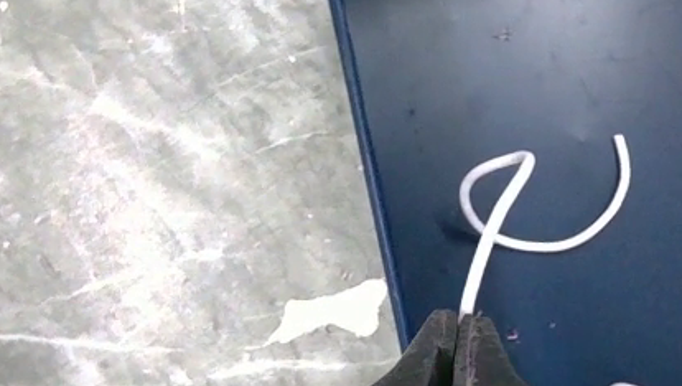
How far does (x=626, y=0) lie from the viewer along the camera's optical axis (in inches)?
8.36

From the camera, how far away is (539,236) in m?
0.213

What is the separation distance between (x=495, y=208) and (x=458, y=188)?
0.041 feet

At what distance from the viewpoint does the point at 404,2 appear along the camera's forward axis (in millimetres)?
221

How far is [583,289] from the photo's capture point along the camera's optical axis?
0.689 feet

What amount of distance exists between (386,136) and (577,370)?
3.65 inches

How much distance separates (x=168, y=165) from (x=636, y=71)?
0.145 m

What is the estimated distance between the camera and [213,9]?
0.230m

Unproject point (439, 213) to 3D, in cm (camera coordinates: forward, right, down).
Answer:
(21.7, 3.0, 0.6)

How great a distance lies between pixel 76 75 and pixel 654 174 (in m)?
0.177

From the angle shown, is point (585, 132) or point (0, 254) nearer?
point (585, 132)

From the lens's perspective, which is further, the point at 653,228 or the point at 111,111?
the point at 111,111

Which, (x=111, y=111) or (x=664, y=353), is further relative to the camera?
(x=111, y=111)

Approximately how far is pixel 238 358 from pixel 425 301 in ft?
0.195

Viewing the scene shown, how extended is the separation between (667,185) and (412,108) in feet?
0.271

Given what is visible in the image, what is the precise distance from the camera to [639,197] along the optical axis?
0.209 meters

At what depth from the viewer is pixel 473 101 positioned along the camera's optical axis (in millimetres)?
217

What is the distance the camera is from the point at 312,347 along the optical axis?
0.728ft

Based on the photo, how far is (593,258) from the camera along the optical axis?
0.689 ft

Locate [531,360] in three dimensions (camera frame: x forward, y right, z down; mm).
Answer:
(211, 58, 51)

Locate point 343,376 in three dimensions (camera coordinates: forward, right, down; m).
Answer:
(0.220, 0.001, 0.056)
